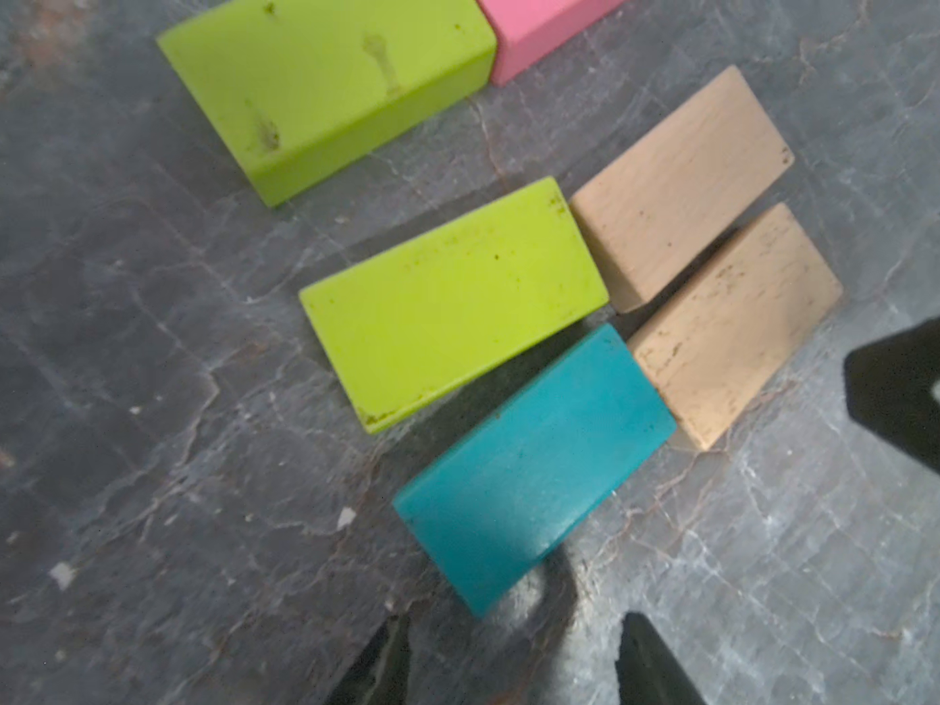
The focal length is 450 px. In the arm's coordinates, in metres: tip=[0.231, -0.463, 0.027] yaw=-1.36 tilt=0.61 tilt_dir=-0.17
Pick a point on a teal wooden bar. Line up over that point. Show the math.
Teal wooden bar: at (535, 466)
Going straight down, the gripper lands at: (498, 625)
Error right in the image ~ 0.006 m
Error up in the image ~ 0.036 m
Image right, in the arm's axes = (cos(yaw), sin(yaw)) = (cos(-1.36), sin(-1.36)) = (0.209, -0.978)
Image up, in the arm's axes = (-sin(yaw), cos(yaw)) = (0.978, 0.209)
Move = error right * image right + error up * image up = 0.006 * (0.209, -0.978) + 0.036 * (0.978, 0.209) = (0.036, 0.002) m
Goal = tip + move = (0.231, -0.463) + (0.036, 0.002) = (0.267, -0.461) m
Length of the move = sqrt(0.036**2 + 0.002**2) = 0.036 m
Lined up before moving (within 0.02 m)? 0.036 >= 0.02, so no
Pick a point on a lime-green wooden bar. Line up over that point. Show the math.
Lime-green wooden bar: at (454, 301)
Going straight down, the gripper lands at: (498, 625)
Error right in the image ~ -0.013 m
Error up in the image ~ 0.068 m
Image right, in the arm's axes = (cos(yaw), sin(yaw)) = (cos(-1.36), sin(-1.36)) = (0.209, -0.978)
Image up, in the arm's axes = (-sin(yaw), cos(yaw)) = (0.978, 0.209)
Move = error right * image right + error up * image up = -0.013 * (0.209, -0.978) + 0.068 * (0.978, 0.209) = (0.064, 0.027) m
Goal = tip + move = (0.231, -0.463) + (0.064, 0.027) = (0.295, -0.436) m
Length of the move = sqrt(0.064**2 + 0.027**2) = 0.069 m
Lined up before moving (within 0.02 m)? 0.069 >= 0.02, so no
